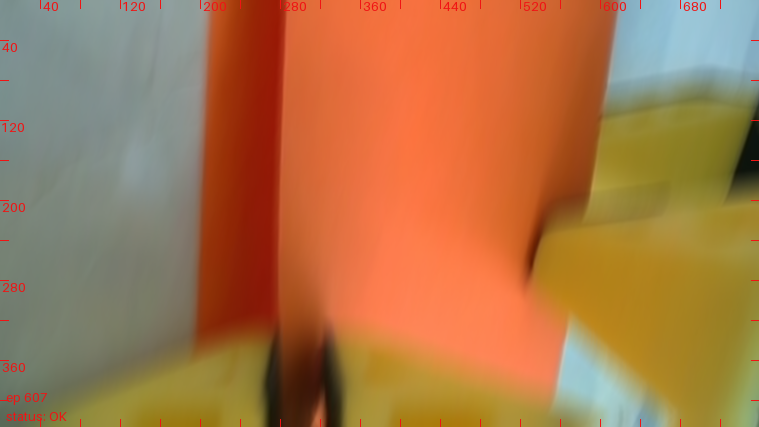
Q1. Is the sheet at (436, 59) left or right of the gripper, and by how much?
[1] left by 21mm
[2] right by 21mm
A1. 2

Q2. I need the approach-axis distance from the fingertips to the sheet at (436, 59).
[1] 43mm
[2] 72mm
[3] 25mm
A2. 3

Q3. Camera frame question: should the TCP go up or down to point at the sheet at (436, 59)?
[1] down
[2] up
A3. 2

